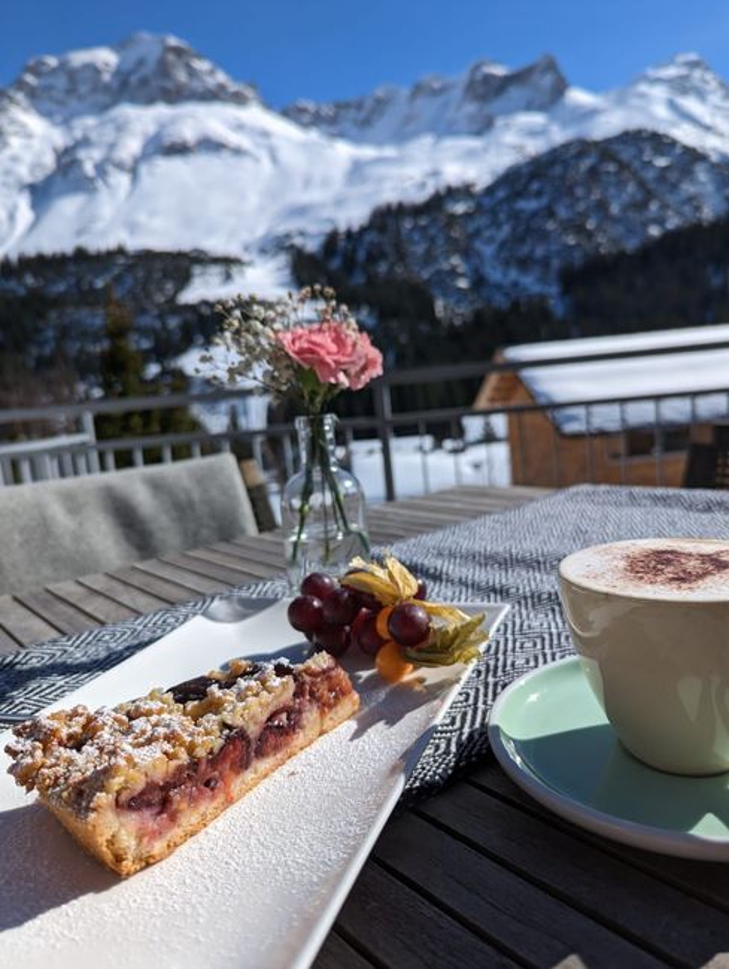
check: width of the glass vase < 30 mm? True or false? -> false
The glass vase is how far from the camera? I need it in mm. -> 710 mm.
Which is more close to camera, the crumble topping or the bunch of grapes? -> The crumble topping, I think.
From this vantage point, how far off is the pink carnation? I need it in mm. -> Roughly 641 mm.
